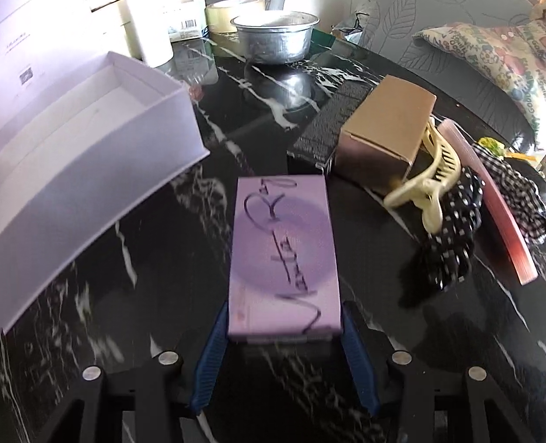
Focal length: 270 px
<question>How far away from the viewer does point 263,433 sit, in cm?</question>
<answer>~9.4 centimetres</answer>
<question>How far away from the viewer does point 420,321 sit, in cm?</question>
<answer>~11.8 centimetres</answer>
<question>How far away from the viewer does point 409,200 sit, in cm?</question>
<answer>~16.0 centimetres</answer>
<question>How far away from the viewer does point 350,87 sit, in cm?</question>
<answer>~20.3 centimetres</answer>
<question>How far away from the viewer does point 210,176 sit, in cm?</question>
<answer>~17.8 centimetres</answer>
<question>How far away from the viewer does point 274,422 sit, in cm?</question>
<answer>~9.7 centimetres</answer>
